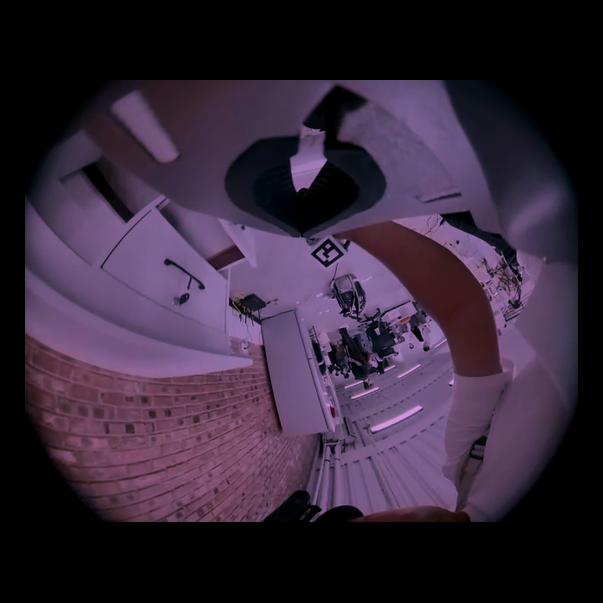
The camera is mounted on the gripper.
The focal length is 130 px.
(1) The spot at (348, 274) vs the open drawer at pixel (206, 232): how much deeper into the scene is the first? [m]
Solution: 1.0 m
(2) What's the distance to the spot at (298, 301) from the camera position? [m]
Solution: 1.6 m
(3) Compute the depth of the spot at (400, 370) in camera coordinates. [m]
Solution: 4.7 m
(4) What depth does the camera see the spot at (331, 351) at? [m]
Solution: 4.8 m
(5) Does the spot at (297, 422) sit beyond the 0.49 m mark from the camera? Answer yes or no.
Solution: yes
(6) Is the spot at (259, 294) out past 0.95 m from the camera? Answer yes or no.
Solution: yes
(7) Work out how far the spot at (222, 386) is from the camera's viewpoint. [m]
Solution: 0.8 m
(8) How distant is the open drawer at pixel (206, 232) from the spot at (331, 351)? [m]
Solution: 5.1 m
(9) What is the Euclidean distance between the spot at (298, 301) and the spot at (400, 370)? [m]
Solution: 6.2 m
